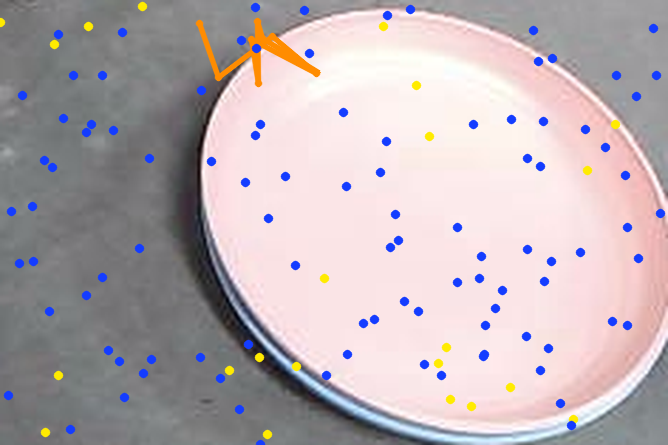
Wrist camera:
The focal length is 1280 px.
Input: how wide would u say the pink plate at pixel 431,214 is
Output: About 8.0 inches across.
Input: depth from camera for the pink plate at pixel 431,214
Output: Looks like 21.4 inches.
